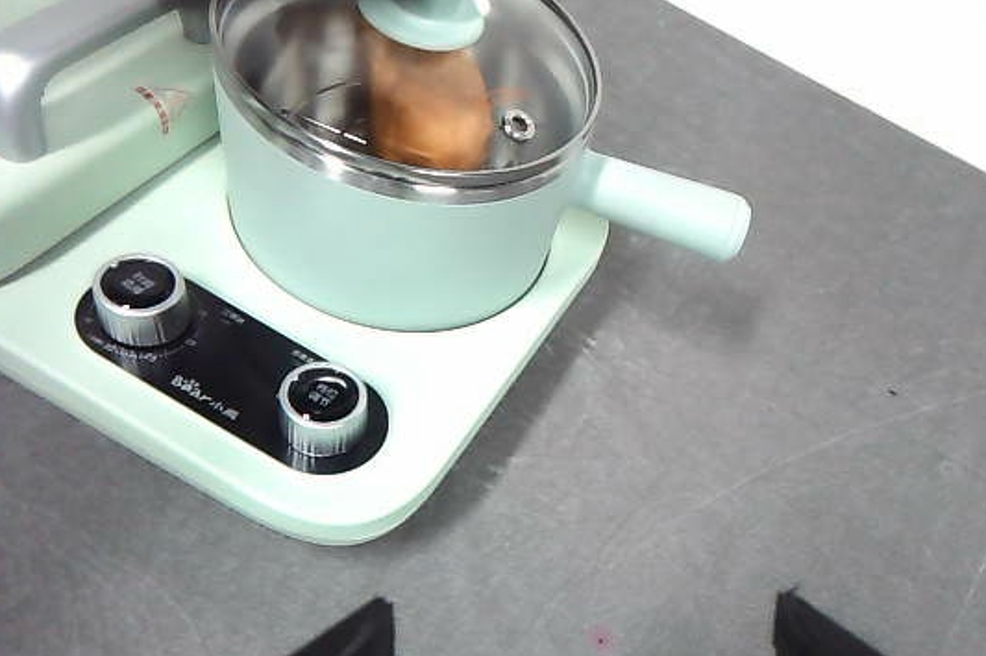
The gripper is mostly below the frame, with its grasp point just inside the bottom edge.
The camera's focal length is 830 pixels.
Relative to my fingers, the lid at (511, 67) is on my left.
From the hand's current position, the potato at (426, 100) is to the left.
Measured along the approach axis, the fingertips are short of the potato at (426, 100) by 10 in.
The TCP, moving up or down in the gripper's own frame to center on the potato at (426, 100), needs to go 3 in up.
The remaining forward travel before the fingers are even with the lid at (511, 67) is 12 in.
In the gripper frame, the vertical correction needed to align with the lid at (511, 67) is 3 in up.
